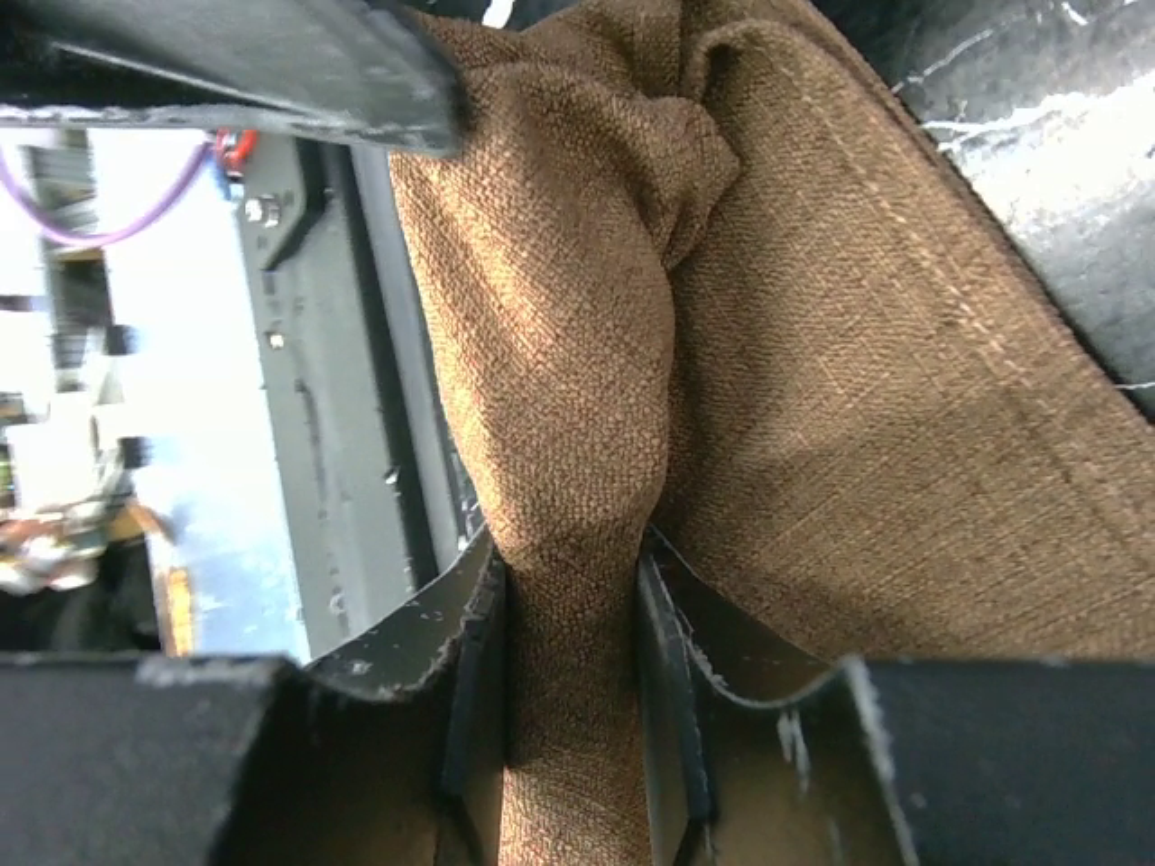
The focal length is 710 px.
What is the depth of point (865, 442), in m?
0.11
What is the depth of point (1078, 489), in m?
0.09
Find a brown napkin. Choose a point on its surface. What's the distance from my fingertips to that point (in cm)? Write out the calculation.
Where the fingertips would meet: at (576, 533), depth ≈ 14.9 cm
Brown napkin: at (724, 307), depth ≈ 12.9 cm
Forward = object depth − fingertip depth = 12.9 − 14.9 = -2.0 cm
Right of the fingertips ≈ 2.7 cm
Down from the fingertips ≈ -4.4 cm
Distance = √(forward² + right² + down²) = √((-2.0)² + 2.7² + (-4.4)²) = 5.5 cm
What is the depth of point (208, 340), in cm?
41.7
